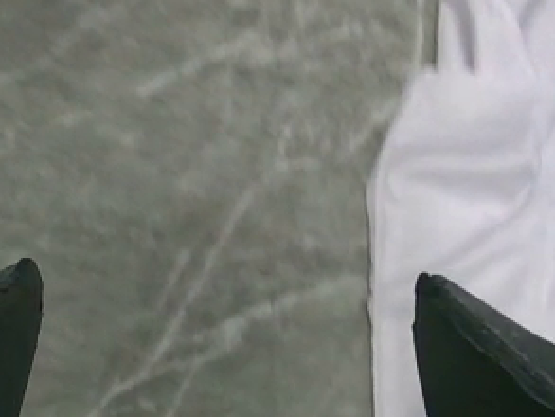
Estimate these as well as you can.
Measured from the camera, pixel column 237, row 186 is 0.39 meters away.
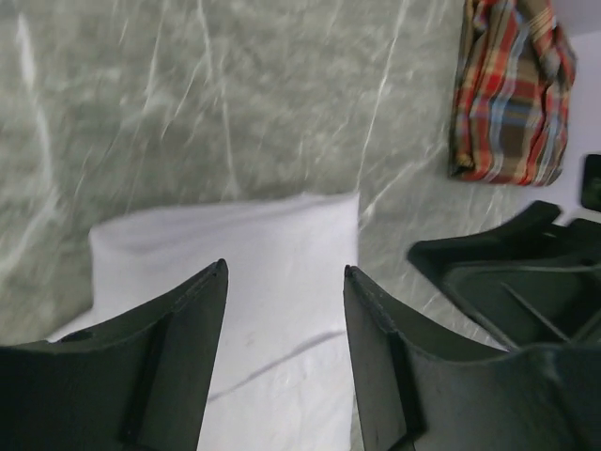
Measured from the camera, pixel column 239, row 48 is 0.25 meters away.
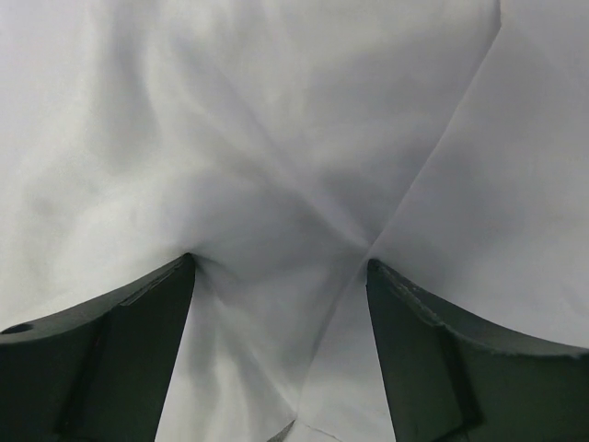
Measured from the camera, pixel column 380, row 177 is 0.14 meters away.
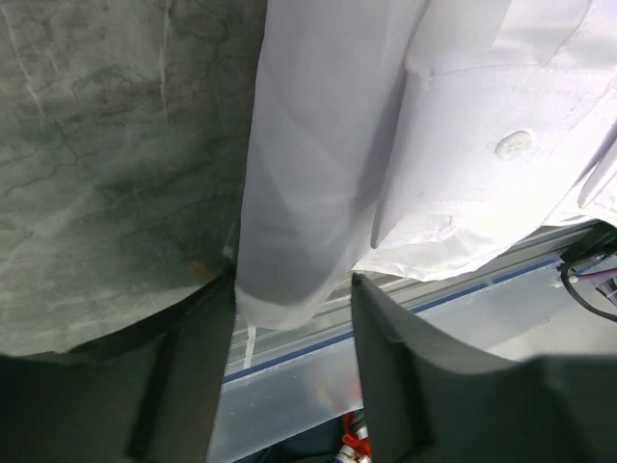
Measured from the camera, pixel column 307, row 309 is 0.15 meters away.
